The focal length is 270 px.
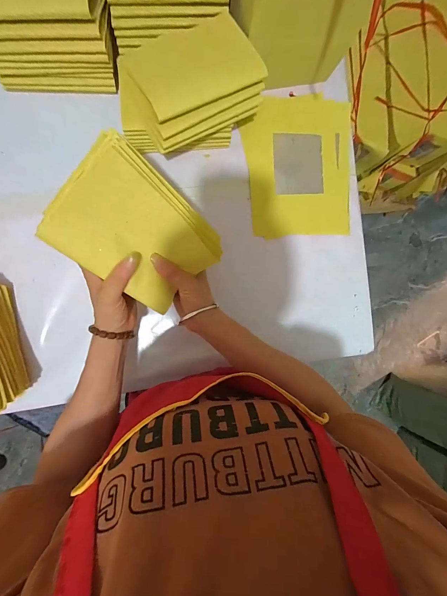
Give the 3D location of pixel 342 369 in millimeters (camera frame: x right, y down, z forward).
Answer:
(642, 385, 1485)

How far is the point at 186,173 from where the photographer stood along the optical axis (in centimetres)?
46.1

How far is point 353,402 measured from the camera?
148.0 centimetres

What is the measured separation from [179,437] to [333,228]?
16.81 inches

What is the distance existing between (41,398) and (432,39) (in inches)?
54.56

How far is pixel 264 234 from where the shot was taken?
0.480 metres

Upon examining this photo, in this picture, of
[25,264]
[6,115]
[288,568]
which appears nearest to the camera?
[288,568]

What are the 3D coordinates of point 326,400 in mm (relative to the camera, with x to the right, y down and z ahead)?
(123, 123, 329)

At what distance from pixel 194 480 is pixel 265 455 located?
0.169 feet

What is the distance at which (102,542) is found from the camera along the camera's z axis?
16.4 centimetres

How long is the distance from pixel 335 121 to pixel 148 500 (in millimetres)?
587

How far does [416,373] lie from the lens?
1474 millimetres

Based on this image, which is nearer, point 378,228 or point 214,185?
point 214,185

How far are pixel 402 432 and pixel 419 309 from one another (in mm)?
673

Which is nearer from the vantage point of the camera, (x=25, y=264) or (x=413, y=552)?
(x=413, y=552)

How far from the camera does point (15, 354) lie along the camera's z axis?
40.2 cm

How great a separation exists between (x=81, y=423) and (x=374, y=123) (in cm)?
103.7

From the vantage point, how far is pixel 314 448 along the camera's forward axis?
19.7 cm

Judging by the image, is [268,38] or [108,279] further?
[268,38]

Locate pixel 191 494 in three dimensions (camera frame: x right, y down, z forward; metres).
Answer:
(-0.021, 0.126, 0.176)

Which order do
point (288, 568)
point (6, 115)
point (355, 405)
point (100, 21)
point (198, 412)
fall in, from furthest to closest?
point (355, 405) > point (6, 115) > point (100, 21) > point (198, 412) > point (288, 568)

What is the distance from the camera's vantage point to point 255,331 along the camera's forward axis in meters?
0.493

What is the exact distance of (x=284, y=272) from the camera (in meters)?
0.481
